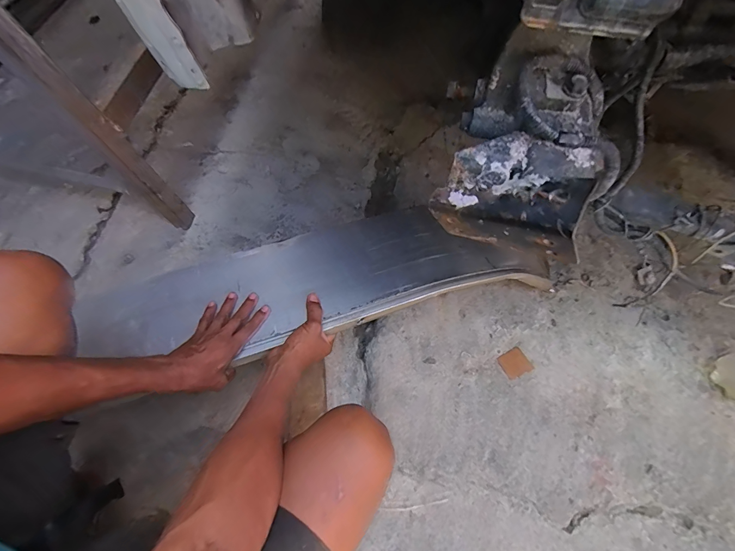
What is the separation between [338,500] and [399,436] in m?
0.282

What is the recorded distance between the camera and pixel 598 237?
805 millimetres

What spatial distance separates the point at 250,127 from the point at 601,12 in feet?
2.895

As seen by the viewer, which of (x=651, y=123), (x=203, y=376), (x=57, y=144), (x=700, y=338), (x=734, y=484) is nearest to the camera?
(x=203, y=376)

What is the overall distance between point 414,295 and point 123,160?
23.63 inches

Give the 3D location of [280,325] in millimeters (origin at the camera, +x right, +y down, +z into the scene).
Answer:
(-143, 82, 575)

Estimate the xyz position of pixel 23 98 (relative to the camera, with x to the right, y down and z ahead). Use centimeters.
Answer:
(-90.2, -46.5, 91.6)

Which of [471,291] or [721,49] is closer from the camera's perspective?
[721,49]

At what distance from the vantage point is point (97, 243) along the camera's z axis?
31.12 inches

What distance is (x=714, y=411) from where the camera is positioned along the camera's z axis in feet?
2.185

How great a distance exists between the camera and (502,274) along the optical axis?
2.052 feet

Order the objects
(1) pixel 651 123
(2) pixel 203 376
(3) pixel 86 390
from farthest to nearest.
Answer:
(1) pixel 651 123 → (2) pixel 203 376 → (3) pixel 86 390

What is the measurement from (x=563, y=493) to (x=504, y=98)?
2.081 ft

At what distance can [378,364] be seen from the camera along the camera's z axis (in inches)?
26.83

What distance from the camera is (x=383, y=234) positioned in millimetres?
672

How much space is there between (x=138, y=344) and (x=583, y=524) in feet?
2.702

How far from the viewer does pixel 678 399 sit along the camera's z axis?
0.668 metres

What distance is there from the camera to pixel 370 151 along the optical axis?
36.37 inches

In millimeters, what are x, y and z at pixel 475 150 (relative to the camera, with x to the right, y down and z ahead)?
(104, -120, 335)

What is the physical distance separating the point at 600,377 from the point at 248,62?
120.4 centimetres

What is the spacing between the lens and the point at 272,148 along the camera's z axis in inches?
36.46

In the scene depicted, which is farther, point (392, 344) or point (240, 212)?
point (240, 212)

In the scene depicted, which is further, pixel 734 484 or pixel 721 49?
pixel 734 484
